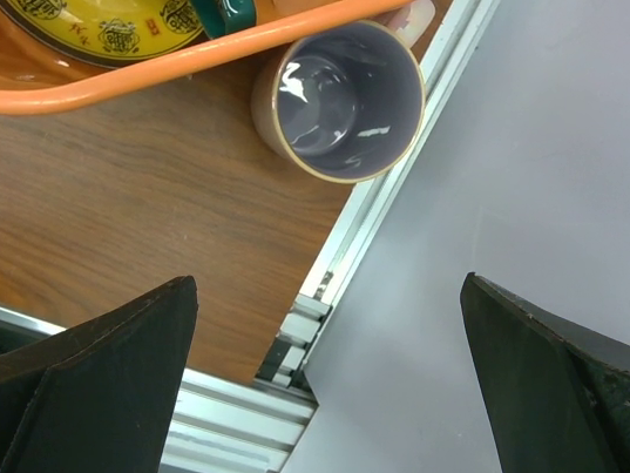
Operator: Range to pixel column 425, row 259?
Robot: Approx. 35.7 cm
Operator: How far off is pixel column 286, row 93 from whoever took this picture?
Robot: Approx. 34.1 cm
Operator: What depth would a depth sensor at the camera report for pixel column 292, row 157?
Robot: Approx. 24.6 cm
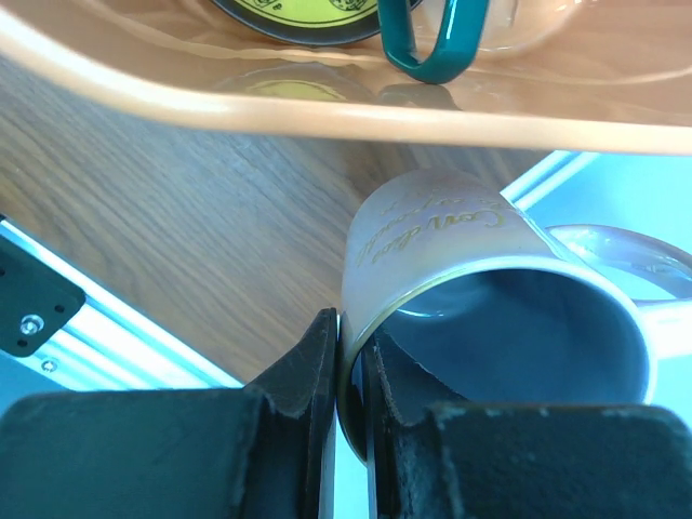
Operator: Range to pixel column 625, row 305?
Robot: Approx. 11.2 cm
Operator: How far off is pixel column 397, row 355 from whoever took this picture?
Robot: Approx. 9.8 cm
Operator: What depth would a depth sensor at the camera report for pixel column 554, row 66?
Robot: Approx. 20.7 cm
